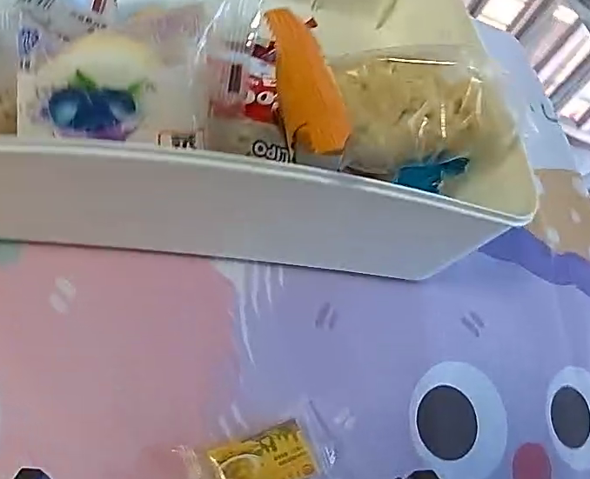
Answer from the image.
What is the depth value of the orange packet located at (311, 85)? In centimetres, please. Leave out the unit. 18.0
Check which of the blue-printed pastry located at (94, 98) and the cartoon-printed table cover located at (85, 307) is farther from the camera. cartoon-printed table cover
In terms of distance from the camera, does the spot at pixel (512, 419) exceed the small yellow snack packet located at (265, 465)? yes
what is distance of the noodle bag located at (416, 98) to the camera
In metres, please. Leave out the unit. 0.252
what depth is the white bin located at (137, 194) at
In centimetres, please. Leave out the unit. 20.5
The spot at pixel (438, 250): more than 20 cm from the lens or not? yes
